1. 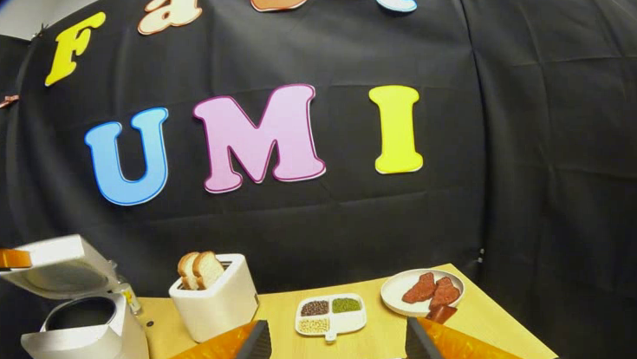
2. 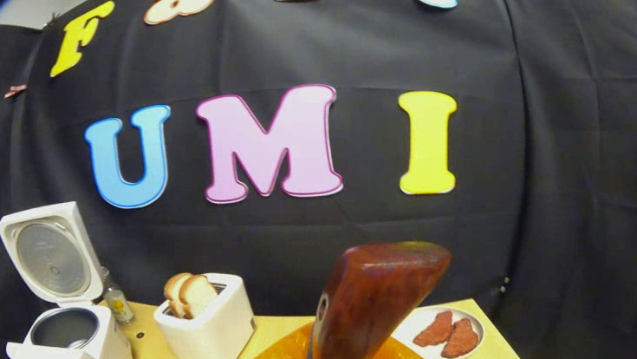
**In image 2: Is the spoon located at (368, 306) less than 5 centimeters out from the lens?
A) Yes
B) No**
B

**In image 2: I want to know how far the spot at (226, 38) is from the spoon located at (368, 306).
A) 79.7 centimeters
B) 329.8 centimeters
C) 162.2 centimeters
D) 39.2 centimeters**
A

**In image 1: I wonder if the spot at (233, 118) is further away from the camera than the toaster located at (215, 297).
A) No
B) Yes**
B

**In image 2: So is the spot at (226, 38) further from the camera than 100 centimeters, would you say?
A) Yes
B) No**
B

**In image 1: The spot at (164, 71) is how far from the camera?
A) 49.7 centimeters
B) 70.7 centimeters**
B

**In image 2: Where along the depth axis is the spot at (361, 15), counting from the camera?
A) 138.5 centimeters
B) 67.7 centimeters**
B

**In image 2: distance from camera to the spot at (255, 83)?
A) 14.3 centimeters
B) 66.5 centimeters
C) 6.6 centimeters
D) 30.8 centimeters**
B

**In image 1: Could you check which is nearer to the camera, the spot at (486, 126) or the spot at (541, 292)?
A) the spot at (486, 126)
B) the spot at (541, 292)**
B

